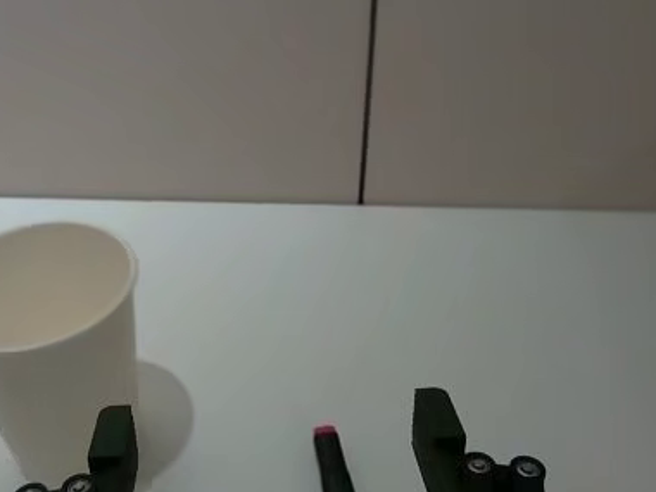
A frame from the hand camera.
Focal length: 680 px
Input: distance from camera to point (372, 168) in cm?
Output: 53 cm
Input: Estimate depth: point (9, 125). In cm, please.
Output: 50 cm
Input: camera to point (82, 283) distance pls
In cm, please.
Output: 34 cm
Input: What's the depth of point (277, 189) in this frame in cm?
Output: 54 cm
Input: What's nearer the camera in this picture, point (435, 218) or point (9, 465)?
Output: point (9, 465)
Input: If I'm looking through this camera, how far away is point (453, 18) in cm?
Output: 46 cm
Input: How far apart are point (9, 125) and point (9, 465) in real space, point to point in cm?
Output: 27 cm
